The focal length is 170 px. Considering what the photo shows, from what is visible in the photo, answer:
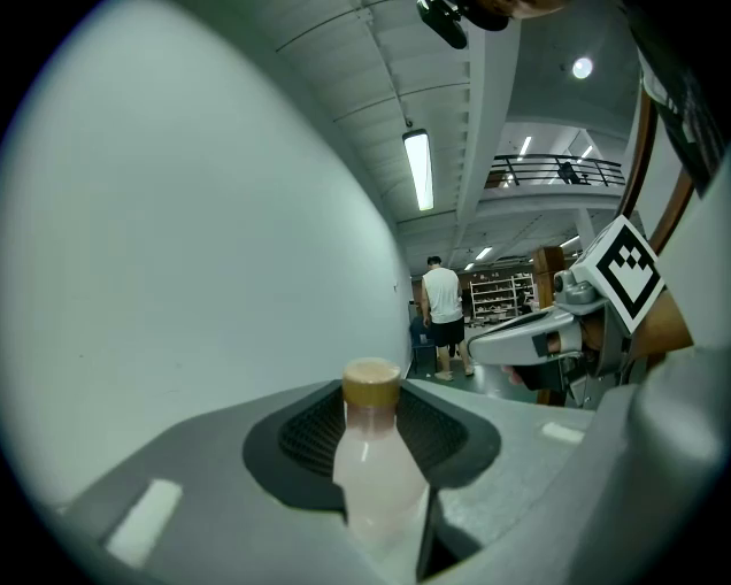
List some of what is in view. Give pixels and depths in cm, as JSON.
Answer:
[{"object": "tan cap", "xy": [371, 385], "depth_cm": 8.0}]

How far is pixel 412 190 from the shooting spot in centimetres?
205.4

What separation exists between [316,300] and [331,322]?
0.442 feet

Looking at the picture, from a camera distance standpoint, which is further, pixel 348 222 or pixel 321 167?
pixel 348 222

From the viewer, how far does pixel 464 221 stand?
8.037ft

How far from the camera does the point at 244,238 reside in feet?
1.368

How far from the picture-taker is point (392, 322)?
172.6cm

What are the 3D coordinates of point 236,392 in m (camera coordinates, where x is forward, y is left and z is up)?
(0.325, 0.309, -0.238)

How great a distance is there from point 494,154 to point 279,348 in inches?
85.95

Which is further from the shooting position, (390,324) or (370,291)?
(390,324)

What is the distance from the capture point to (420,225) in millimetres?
2796

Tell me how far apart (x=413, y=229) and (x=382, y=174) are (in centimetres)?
129.2

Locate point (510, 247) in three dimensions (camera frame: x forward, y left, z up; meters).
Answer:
(3.521, -3.623, 1.136)

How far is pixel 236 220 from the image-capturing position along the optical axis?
39.5 cm

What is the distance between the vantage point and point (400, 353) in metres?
1.872

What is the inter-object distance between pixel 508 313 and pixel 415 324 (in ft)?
11.916

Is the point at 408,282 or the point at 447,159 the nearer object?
the point at 447,159

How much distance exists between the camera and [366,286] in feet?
3.972
